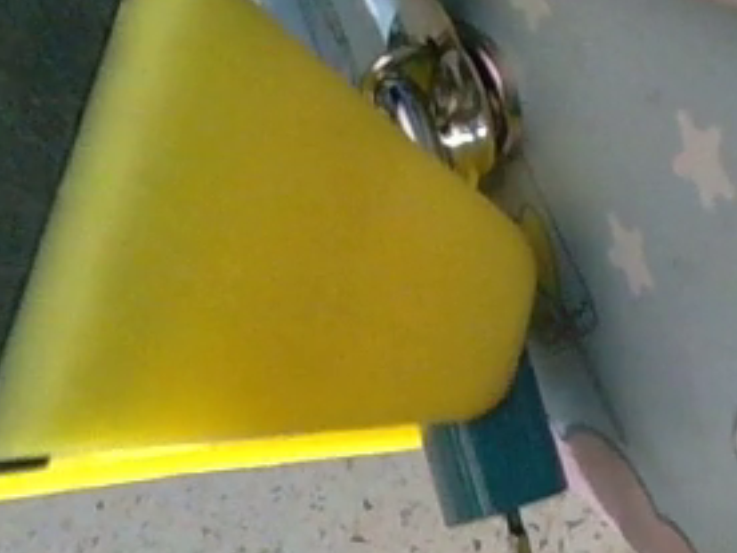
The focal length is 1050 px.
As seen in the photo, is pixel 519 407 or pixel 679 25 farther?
pixel 519 407

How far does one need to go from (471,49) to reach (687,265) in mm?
32

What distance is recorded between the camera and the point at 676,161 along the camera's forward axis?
0.072m

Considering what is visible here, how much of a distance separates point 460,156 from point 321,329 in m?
0.030

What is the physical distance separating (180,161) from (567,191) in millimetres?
36

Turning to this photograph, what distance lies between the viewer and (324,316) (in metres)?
0.073

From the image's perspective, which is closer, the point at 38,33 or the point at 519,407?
the point at 38,33

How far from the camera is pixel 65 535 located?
0.282 meters

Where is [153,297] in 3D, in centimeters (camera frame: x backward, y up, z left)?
(-6.7, -0.1, 1.3)

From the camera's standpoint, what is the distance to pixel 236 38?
69 mm

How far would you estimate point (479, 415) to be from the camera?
3.35 inches

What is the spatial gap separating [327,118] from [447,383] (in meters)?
0.022

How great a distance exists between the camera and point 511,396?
9.0cm

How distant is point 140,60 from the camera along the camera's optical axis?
6.7 centimetres

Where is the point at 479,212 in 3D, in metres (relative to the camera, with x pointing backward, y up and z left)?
(-0.081, 0.005, -0.009)

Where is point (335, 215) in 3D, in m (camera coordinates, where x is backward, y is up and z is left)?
(-0.073, 0.004, 0.002)

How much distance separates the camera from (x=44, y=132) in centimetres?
6.6

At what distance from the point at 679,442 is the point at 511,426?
0.015m

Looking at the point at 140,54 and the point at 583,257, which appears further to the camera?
the point at 583,257

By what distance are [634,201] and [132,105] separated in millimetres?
37

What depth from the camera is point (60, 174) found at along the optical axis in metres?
0.066
